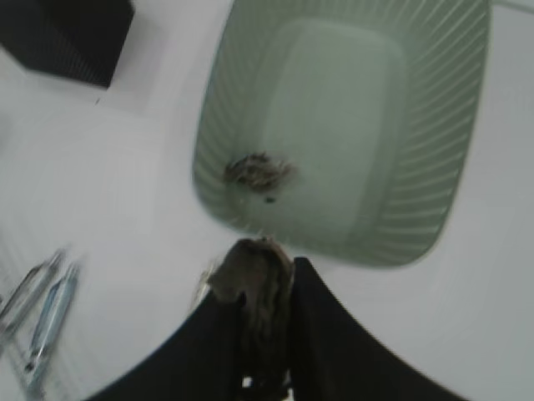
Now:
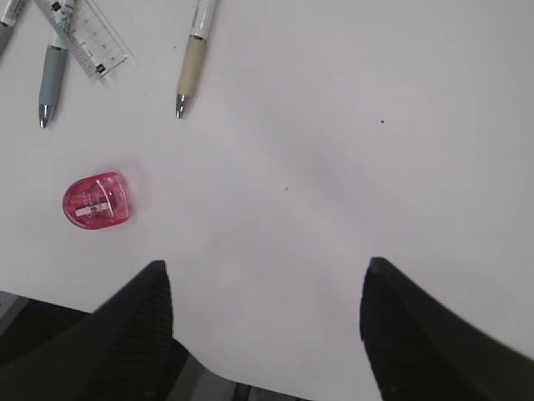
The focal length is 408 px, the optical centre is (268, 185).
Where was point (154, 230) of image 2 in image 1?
out of view
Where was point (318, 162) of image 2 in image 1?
out of view
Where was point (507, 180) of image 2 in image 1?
out of view
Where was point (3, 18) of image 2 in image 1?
out of view
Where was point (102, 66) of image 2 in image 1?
out of view
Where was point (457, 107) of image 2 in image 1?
out of view
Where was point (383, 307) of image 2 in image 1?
on the gripper
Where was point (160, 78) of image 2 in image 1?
out of view
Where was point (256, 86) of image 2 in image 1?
out of view
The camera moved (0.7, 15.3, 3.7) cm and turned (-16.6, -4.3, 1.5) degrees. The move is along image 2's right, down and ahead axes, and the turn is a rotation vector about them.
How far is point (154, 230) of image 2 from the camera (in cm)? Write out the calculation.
In image 1: out of view, so can't triangulate
Depth: about 29.7 cm
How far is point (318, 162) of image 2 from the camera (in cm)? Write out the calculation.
In image 1: out of view, so can't triangulate
Depth: about 28.6 cm
